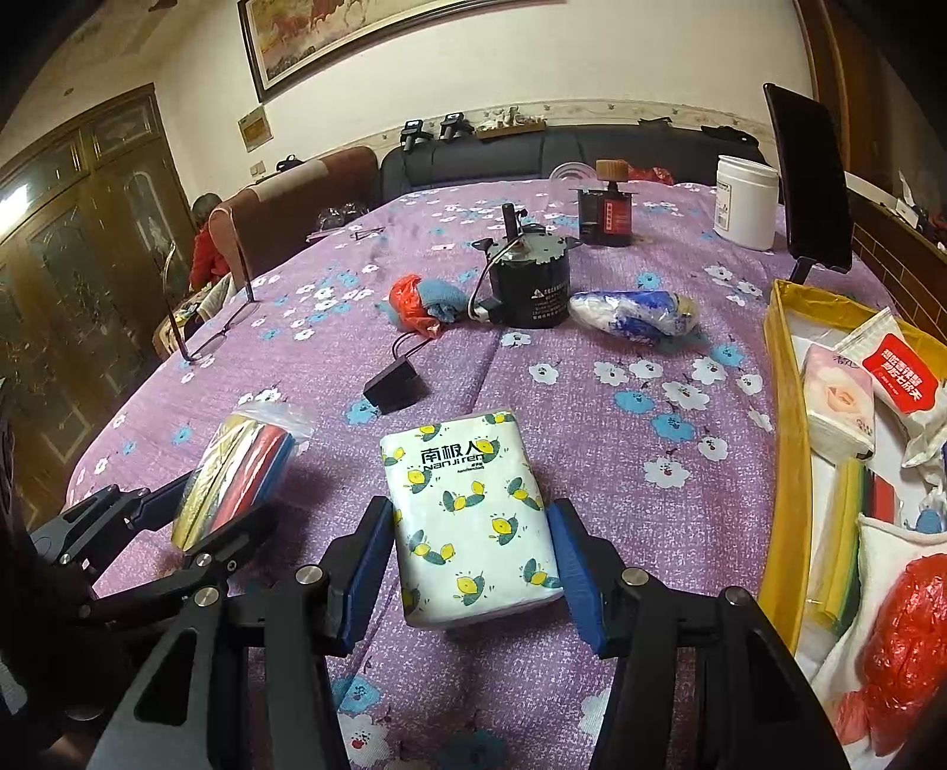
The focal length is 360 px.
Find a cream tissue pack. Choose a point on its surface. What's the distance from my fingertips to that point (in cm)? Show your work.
Where the fingertips would meet: at (470, 509), depth ≈ 12.9 cm
Cream tissue pack: at (472, 528), depth ≈ 11.1 cm
Forward = object depth − fingertip depth = 11.1 − 12.9 = -1.8 cm
Right of the fingertips ≈ 0.0 cm
Down from the fingertips ≈ 0.1 cm
Total distance = √(forward² + right² + down²) = √((-1.8)² + 0.0² + 0.1²) = 1.8 cm
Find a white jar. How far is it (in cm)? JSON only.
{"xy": [754, 228], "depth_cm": 28.6}
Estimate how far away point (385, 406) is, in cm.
21.8
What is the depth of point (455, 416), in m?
0.198
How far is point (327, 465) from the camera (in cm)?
19.1
